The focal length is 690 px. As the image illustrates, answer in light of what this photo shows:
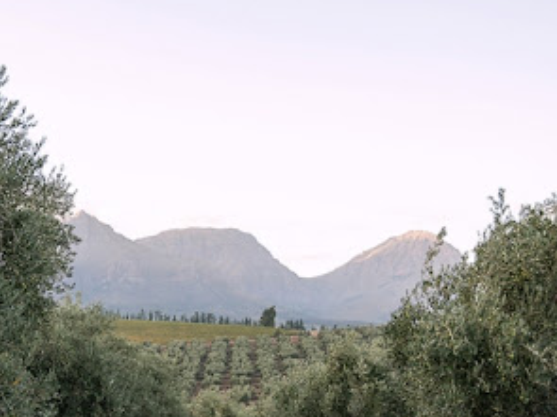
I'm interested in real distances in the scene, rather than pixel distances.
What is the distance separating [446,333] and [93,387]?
25187mm

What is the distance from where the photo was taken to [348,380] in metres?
31.4

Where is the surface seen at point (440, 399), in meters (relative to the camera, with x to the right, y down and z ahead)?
(2.71, 3.30, 12.25)

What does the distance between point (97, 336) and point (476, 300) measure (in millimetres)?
26251

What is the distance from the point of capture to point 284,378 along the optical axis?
3877cm

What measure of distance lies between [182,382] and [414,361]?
33.3 meters

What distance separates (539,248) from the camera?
44.3 ft

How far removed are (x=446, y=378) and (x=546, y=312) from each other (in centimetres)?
258

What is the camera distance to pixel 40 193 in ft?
44.5

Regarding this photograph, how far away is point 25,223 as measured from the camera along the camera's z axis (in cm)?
1002

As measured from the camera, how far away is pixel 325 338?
34212 millimetres

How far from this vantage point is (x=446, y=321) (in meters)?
12.0

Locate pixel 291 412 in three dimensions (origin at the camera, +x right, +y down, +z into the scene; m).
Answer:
(0.54, 9.93, 33.39)

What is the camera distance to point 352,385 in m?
31.3

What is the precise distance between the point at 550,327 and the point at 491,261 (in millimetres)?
1699

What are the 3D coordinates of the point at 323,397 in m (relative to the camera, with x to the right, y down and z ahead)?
(1.96, 8.72, 31.91)

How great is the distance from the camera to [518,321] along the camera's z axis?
11.9 meters
